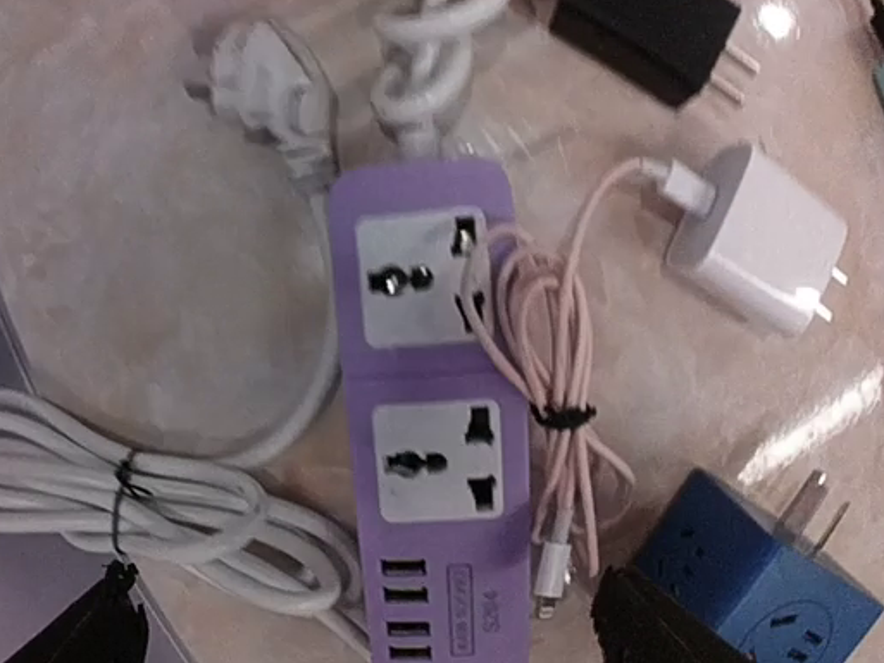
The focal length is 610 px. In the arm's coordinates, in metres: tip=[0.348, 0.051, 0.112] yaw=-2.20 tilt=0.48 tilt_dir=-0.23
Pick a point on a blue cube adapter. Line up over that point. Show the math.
Blue cube adapter: at (745, 576)
Where the gripper would land: (414, 487)
Error right in the image ≈ 0.090 m
Error up in the image ≈ -0.021 m
Image right, in the arm's axes = (cos(yaw), sin(yaw)) = (cos(-2.20), sin(-2.20)) = (-0.589, -0.808)
Image up, in the arm's axes = (-sin(yaw), cos(yaw)) = (0.808, -0.589)
Move = error right * image right + error up * image up = 0.090 * (-0.589, -0.808) + (-0.021) * (0.808, -0.589) = (-0.070, -0.060) m
Goal = tip + move = (0.348, 0.051) + (-0.070, -0.060) = (0.278, -0.009) m
Length of the move = sqrt((-0.070)^2 + (-0.060)^2) = 0.092 m
Lined up before the move (within 0.02 m)? 0.092 >= 0.02, so no
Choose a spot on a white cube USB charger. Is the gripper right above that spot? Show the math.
White cube USB charger: at (762, 240)
Where the gripper would land: (414, 487)
Error right in the image ≈ 0.100 m
Error up in the image ≈ 0.065 m
Image right, in the arm's axes = (cos(yaw), sin(yaw)) = (cos(-2.20), sin(-2.20)) = (-0.589, -0.808)
Image up, in the arm's axes = (-sin(yaw), cos(yaw)) = (0.808, -0.589)
Move = error right * image right + error up * image up = 0.100 * (-0.589, -0.808) + 0.065 * (0.808, -0.589) = (-0.006, -0.119) m
Goal = tip + move = (0.348, 0.051) + (-0.006, -0.119) = (0.342, -0.068) m
Length of the move = sqrt((-0.006)^2 + (-0.119)^2) = 0.119 m
Lined up (within 0.02 m)? 0.119 >= 0.02, so no
